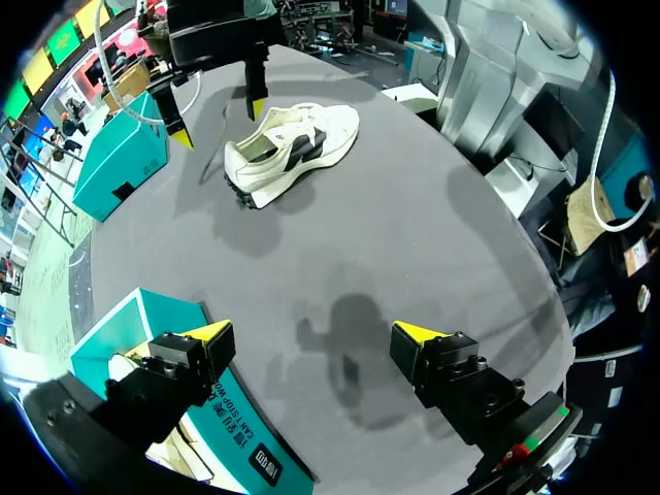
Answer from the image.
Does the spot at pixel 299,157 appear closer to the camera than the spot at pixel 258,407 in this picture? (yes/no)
no
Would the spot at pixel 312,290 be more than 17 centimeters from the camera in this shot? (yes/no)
yes
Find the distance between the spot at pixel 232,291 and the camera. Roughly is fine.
From the lens, the spot at pixel 232,291 is about 32 centimeters away.
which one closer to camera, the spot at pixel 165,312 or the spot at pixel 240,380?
Between the spot at pixel 165,312 and the spot at pixel 240,380, the one that comes first in depth is the spot at pixel 165,312.
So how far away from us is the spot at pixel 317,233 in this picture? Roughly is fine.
The scene depth at the spot at pixel 317,233 is 35 centimeters.
